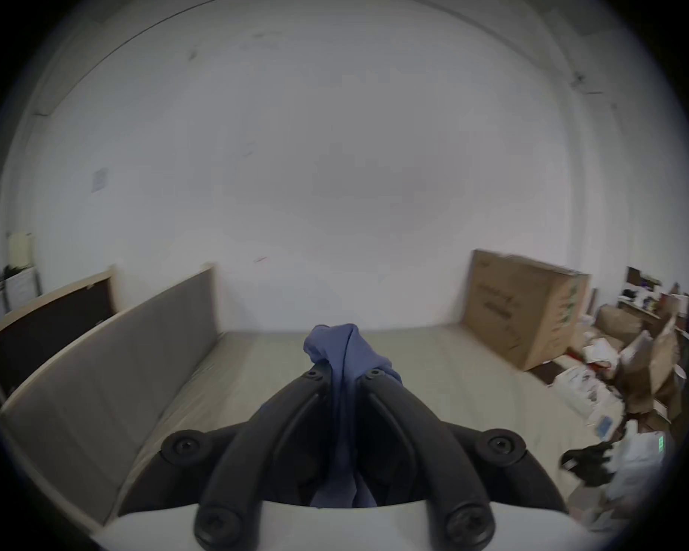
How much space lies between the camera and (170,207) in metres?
0.890

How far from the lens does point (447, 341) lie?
108.1 cm

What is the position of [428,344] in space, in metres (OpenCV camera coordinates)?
(0.453, 0.375, 1.055)

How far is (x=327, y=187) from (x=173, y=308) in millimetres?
871

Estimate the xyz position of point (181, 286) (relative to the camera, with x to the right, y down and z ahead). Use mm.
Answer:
(-655, 44, 690)

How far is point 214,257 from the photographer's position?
99.3 centimetres

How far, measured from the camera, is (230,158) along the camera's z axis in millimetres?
889

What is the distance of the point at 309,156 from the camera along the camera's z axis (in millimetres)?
944

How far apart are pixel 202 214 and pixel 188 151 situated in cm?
40.1

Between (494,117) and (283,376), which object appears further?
(494,117)

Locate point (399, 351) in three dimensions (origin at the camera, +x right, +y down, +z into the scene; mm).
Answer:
(275, 380, 991)

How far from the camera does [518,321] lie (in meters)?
0.797

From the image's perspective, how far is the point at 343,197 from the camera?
39.92 inches

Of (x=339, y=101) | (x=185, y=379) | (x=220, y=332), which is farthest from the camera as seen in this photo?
(x=220, y=332)

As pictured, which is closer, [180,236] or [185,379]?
[185,379]

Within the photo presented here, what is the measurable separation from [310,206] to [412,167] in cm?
59.2

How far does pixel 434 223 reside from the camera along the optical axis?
110.5 centimetres

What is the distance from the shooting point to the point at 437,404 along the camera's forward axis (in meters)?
0.629

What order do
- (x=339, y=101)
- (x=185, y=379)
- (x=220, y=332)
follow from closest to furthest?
(x=185, y=379), (x=339, y=101), (x=220, y=332)

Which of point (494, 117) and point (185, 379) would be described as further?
point (494, 117)

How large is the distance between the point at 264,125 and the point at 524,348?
1698 millimetres

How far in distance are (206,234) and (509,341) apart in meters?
1.667

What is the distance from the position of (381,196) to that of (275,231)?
566mm
